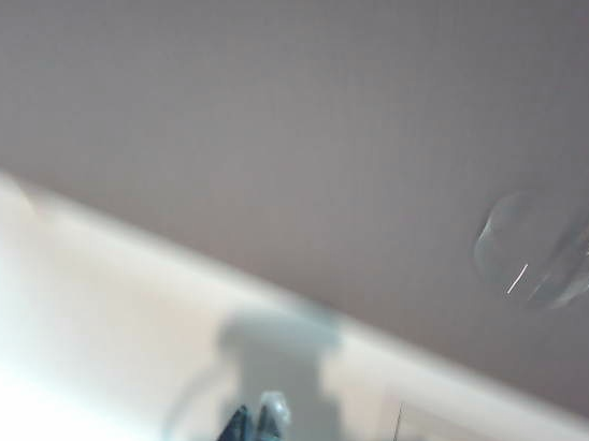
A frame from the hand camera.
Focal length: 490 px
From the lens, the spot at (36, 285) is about 36.7 cm away.
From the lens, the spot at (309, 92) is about 20.4 cm away.
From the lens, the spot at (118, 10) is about 20.0 cm away.
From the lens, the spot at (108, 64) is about 22.9 cm away.
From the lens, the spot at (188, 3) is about 18.7 cm away.
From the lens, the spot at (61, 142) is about 30.0 cm away.
